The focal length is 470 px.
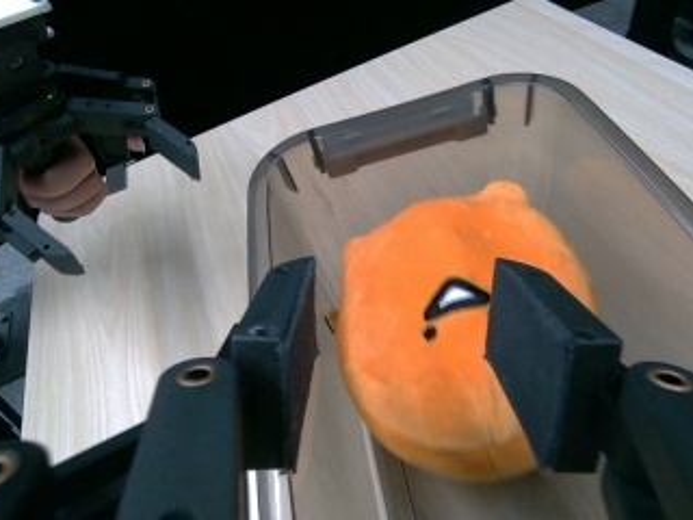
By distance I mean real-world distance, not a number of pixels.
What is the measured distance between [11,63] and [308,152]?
168 mm

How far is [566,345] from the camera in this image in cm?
7.1

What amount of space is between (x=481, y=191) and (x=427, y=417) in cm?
13.5

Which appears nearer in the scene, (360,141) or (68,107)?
(360,141)

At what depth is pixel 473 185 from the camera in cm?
27.8

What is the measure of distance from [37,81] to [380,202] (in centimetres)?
21.0

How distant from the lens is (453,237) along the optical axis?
201mm

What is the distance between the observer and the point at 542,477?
0.24 metres

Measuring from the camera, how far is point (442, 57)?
1.661 feet

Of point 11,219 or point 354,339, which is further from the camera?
point 11,219

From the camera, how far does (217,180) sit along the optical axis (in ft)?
1.49

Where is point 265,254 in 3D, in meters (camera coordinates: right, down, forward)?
(-0.034, -0.002, 0.198)

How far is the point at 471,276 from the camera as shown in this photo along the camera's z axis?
186 mm

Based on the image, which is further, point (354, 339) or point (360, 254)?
point (360, 254)

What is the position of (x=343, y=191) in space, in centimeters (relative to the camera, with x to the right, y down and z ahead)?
(-0.2, -3.8, 26.5)

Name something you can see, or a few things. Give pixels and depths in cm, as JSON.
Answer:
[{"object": "plush toy", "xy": [440, 358], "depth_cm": 17.5}]

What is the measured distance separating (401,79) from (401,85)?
0.49 inches

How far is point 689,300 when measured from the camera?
0.17 metres
